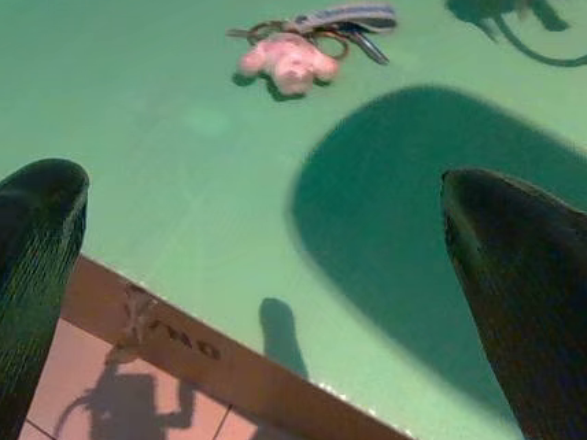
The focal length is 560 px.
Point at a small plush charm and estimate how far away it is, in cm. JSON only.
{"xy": [288, 58], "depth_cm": 30.3}
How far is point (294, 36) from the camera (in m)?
0.311
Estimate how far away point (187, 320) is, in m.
0.246
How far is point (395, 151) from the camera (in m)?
0.283
